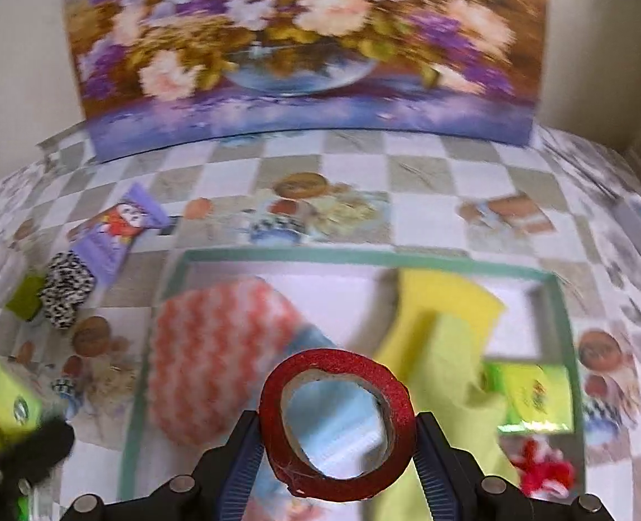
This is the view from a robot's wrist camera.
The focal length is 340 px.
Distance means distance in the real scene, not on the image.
the spot at [419, 43] to the spot at [526, 157] dist ... 7in
depth at the tray at [356, 259] ... 10in
depth reading for the red tape roll ... 6in
